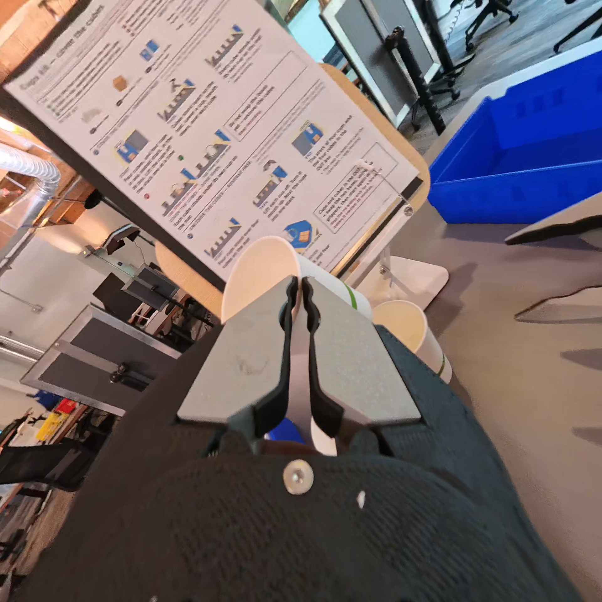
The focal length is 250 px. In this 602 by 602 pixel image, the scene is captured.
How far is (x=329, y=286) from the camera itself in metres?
0.180

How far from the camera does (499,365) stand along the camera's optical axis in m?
0.292

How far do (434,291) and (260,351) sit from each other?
39.9 centimetres

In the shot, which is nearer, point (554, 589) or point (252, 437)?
point (554, 589)

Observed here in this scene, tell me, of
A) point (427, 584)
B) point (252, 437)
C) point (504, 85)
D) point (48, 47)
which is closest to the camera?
point (427, 584)

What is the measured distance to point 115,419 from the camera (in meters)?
2.384

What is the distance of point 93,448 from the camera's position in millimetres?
2135

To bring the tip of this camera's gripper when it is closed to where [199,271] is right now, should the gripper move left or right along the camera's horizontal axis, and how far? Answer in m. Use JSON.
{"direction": "left", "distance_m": 0.132}

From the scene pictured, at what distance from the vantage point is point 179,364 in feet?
0.258

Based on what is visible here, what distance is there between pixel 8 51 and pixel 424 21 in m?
4.454

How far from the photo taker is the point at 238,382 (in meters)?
0.073

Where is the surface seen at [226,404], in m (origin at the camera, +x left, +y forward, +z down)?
(0.020, 0.067, 0.028)

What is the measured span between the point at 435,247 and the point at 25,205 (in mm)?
5688

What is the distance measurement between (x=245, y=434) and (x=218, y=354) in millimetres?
26

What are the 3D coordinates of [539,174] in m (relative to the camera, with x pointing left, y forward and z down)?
(-0.274, 0.289, -0.145)

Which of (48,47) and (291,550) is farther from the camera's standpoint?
(48,47)

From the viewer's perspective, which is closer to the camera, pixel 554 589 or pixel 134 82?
pixel 554 589

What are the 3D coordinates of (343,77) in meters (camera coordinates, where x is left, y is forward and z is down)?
(-0.054, 0.322, -0.285)

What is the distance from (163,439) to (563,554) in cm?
31.6

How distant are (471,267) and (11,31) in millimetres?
4912

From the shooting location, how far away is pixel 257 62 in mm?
312

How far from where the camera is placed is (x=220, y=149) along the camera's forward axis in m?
0.316

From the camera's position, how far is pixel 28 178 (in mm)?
3873

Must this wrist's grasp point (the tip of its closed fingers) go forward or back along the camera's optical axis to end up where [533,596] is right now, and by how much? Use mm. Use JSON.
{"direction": "back", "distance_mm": 115}

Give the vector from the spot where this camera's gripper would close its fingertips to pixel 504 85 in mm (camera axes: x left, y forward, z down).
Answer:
(-493, 460, -509)

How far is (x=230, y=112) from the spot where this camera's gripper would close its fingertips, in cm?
28.6

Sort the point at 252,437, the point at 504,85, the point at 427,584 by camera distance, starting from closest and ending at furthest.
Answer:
the point at 427,584, the point at 252,437, the point at 504,85
